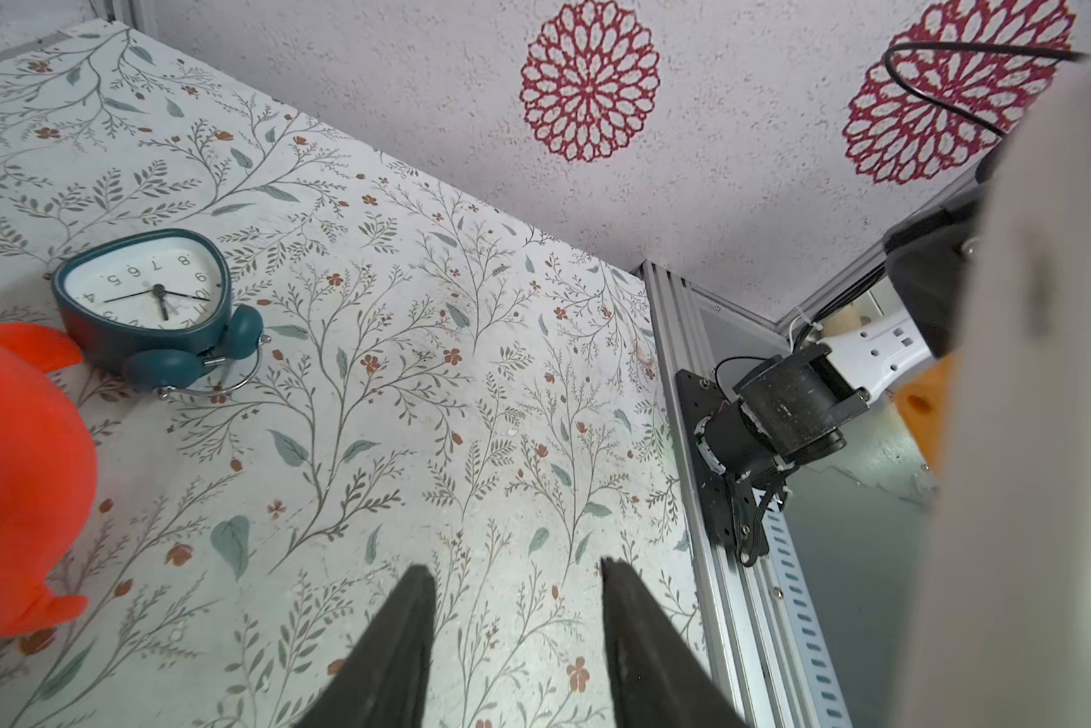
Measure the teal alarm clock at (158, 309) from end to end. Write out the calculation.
Real size: about 10.3 cm
Opposite edges: (132, 235), (188, 394)
Size in pixels = sqrt((188 - 132)^2 + (394 - 235)^2) = 169 px
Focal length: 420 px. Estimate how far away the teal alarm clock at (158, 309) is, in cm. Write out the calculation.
Depth = focal length * real size / size in pixels = 420 * 10.3 / 169 = 25.6 cm
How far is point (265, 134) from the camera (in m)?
0.460
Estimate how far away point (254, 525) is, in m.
0.254
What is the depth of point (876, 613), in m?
0.447
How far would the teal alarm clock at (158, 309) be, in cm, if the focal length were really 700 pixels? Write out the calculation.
Depth = focal length * real size / size in pixels = 700 * 10.3 / 169 = 42.7 cm
